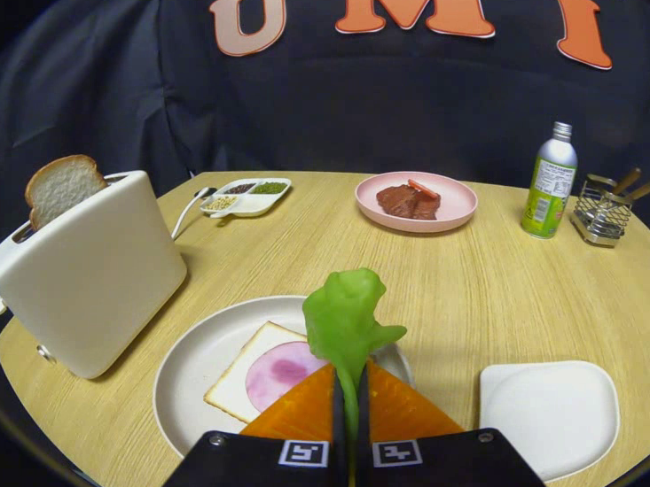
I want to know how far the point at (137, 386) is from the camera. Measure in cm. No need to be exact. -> 20 centimetres
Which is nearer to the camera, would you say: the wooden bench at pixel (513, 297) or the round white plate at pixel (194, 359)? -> the round white plate
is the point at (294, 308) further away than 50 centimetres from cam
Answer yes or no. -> no
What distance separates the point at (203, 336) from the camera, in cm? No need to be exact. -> 23 centimetres
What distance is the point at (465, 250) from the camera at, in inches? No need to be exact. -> 14 inches
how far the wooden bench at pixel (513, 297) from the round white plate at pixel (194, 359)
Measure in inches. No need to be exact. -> 13 inches
